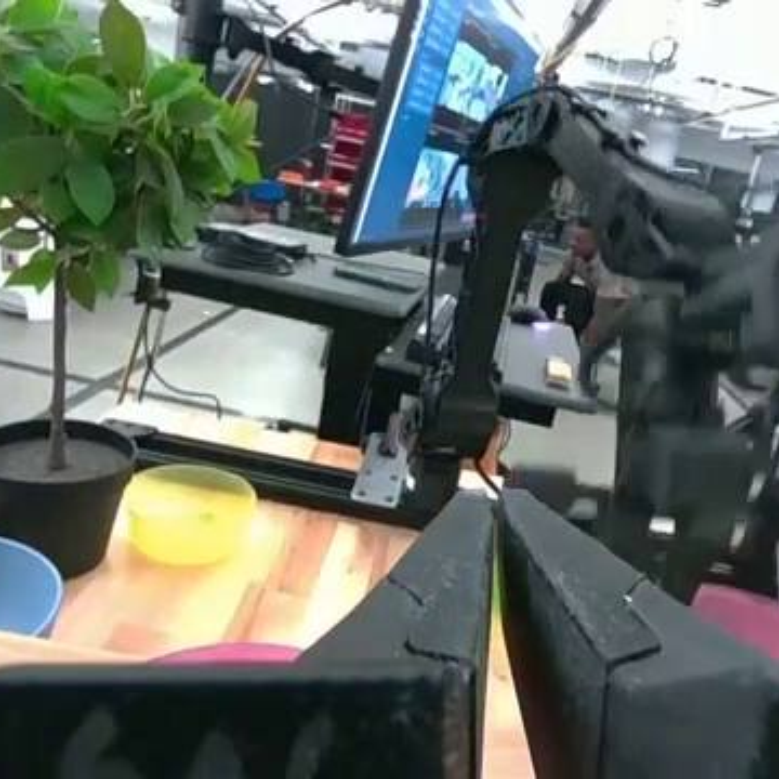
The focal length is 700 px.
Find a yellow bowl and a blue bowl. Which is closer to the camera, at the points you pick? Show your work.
Yellow bowl: pixel (191, 500), depth ≈ 67.9 cm
Blue bowl: pixel (18, 593), depth ≈ 45.9 cm
Comparison: 45.9 < 67.9
Closer to the camera: blue bowl
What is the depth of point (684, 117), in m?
4.69
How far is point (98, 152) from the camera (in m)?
0.41
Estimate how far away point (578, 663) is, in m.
0.07
